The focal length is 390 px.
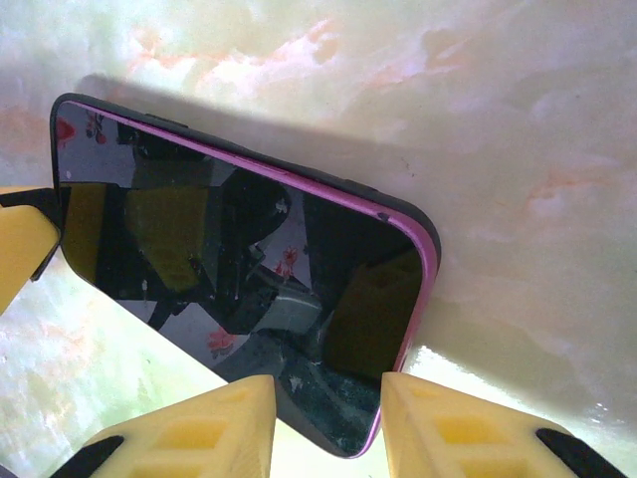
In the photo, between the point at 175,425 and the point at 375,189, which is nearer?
the point at 175,425

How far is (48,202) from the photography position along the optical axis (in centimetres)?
15.7

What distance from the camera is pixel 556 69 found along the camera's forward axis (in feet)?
0.251

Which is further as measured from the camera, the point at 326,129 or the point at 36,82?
the point at 36,82

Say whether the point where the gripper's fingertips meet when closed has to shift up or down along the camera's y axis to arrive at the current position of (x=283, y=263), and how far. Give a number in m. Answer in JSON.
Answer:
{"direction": "up", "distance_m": 0.030}

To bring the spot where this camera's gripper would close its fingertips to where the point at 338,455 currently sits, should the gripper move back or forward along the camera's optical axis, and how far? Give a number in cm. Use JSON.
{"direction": "forward", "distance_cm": 2.0}

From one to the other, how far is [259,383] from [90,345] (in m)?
0.157

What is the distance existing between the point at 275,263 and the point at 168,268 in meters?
0.046

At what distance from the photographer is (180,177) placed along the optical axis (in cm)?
11.7

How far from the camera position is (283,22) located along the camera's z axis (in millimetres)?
103

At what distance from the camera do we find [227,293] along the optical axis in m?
0.120

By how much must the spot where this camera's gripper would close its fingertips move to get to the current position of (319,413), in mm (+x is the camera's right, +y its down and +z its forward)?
(-2, 14, 20)

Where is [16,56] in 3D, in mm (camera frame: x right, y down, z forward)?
(-133, -80, 168)

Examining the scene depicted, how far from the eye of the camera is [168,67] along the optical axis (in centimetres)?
12.6

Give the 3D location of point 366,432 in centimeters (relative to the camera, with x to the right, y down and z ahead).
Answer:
(1.3, 5.3, 10.6)

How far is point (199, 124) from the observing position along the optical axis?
126 millimetres

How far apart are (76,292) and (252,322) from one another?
0.410ft

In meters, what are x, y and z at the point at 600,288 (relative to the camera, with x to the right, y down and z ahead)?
(0.060, 0.010, 0.082)

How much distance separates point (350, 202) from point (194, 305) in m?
0.070

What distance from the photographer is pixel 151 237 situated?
13.1 centimetres

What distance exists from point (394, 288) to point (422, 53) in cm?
5.4

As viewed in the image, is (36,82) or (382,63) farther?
(36,82)

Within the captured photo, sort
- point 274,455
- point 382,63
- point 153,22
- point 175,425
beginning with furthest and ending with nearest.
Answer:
point 274,455 → point 153,22 → point 382,63 → point 175,425

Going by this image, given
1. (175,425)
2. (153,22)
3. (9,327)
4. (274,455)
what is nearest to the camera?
(175,425)

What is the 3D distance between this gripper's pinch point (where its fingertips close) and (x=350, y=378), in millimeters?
13

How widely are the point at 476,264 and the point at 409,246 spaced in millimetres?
20

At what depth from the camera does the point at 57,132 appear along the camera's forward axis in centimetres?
14.1
